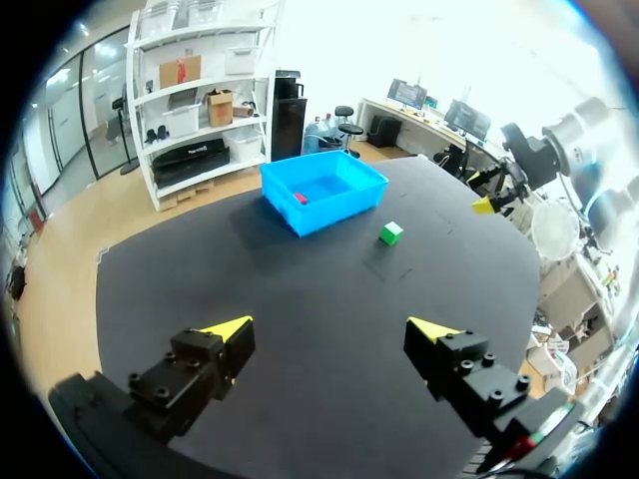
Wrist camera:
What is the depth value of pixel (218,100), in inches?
41.7
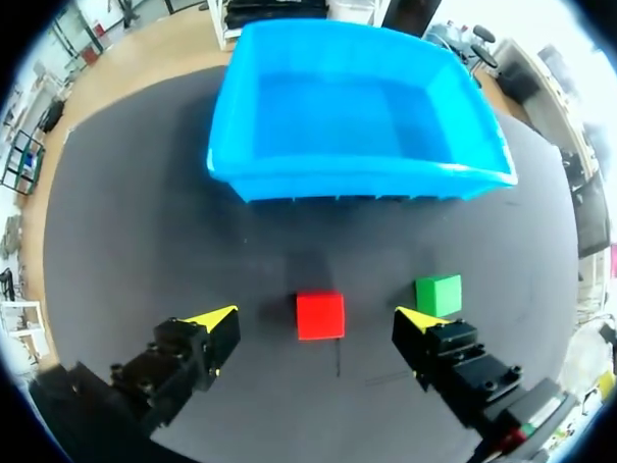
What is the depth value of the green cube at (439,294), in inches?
5.3
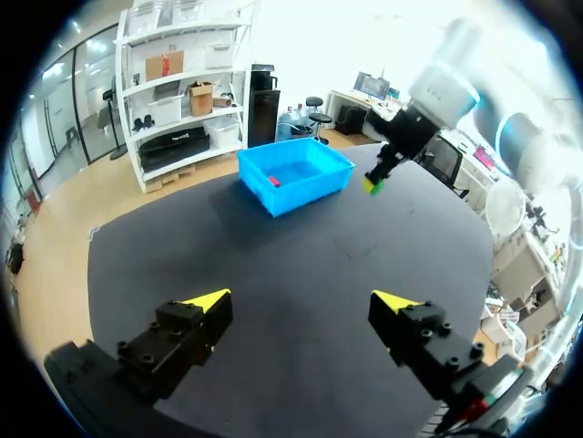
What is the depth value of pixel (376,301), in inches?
3.8
